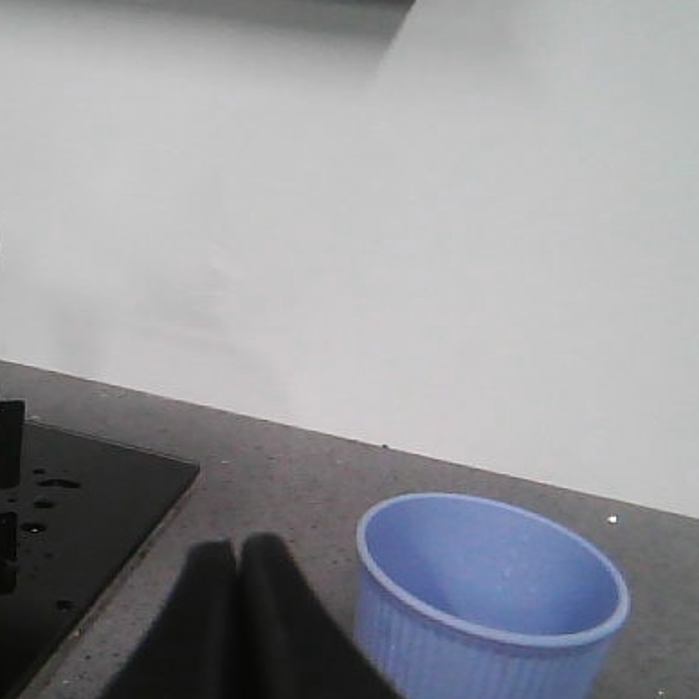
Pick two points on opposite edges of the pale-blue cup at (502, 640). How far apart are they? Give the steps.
True span ≈ 7.4 cm
Opposite edges: (359, 570), (592, 684)
Span in pixels = sqrt((592 - 359)^2 + (684 - 570)^2) = 259 px
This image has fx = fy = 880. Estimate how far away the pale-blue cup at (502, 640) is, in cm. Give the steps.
Distance = focal length * true span / span in pixels = 880 * 7.4 / 259 = 25.1 cm
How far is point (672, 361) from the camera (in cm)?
55.8
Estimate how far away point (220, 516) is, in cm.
50.1
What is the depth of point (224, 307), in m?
0.621
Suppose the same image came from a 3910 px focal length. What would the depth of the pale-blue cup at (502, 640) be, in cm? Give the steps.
Distance = focal length * true span / span in pixels = 3910 * 7.4 / 259 = 111.7 cm
